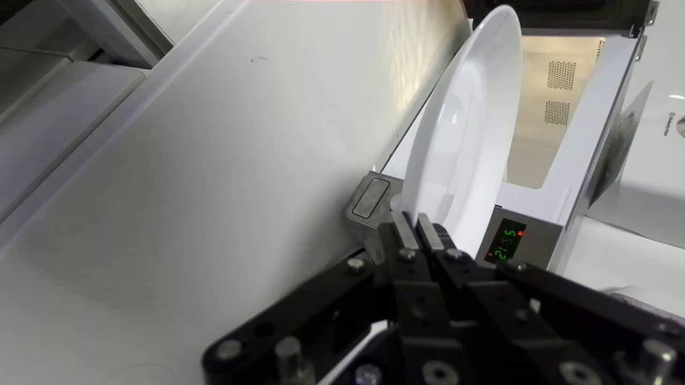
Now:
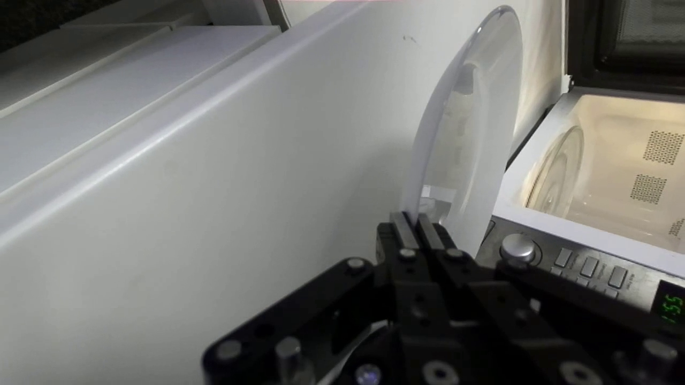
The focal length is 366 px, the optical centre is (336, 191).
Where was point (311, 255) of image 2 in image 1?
[214, 249]
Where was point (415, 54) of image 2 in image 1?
[270, 69]
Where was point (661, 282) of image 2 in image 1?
[505, 218]
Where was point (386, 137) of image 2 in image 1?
[261, 143]
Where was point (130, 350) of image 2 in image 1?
[75, 348]
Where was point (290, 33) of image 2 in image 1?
[142, 89]
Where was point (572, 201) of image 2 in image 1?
hidden
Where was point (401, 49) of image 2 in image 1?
[254, 70]
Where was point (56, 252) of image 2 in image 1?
out of view
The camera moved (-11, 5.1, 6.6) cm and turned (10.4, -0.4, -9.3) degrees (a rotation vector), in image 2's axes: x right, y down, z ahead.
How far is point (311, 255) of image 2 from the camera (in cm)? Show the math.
Same point in image 1: (214, 249)
Lens distortion: small
With the camera's turn undone = (214, 249) rotated by (-10.4, 0.4, 9.3) degrees = (198, 298)
Shift in x = 198 - 311 = -113 px
Pixels from centre = 198 - 336 = -138 px
Depth = (focal length * move right - pixels from centre * move ahead) / shift = (366 * (-11) - (-138) * 6.6) / (-113) = (-4026 - (-910.8)) / (-113) = -3115.2 / (-113) = 27.6 cm
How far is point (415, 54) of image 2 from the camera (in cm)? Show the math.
Same point in image 1: (270, 69)
Lens distortion: small
With the camera's turn undone = (270, 69) rotated by (-10.4, 0.4, 9.3) degrees = (290, 131)
Shift in x = 290 - 415 = -125 px
Pixels from centre = 290 - 336 = -46 px
Depth = (focal length * move right - pixels from centre * move ahead) / shift = (366 * (-11) - (-46) * 6.6) / (-125) = (-4026 - (-303.6)) / (-125) = -3722.4 / (-125) = 29.8 cm
